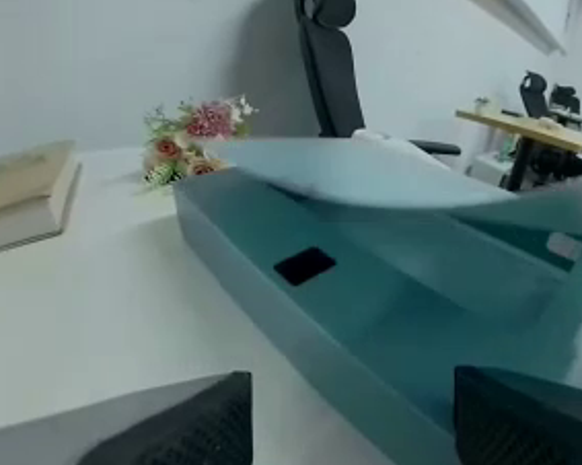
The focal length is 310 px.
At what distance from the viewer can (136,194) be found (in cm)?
38.3

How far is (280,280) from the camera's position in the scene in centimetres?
15.8

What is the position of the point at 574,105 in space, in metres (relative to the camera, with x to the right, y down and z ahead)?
(3.981, -1.823, 3.066)

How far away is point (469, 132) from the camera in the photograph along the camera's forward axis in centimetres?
203.8

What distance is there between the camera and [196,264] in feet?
0.869

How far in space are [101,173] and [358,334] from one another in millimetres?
464

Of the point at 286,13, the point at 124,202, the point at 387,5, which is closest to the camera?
the point at 124,202

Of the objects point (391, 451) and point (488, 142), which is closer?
point (391, 451)

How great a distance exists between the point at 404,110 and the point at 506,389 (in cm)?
155.5

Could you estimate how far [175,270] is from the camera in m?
0.258

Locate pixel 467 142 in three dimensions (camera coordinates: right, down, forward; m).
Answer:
(1.360, -0.703, 2.088)

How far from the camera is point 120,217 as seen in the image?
334 millimetres

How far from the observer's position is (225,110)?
0.387m

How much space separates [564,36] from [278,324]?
491.7 cm

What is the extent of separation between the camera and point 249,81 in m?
0.846

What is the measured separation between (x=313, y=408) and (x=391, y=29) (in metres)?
1.374

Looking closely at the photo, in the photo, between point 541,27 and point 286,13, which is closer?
point 286,13
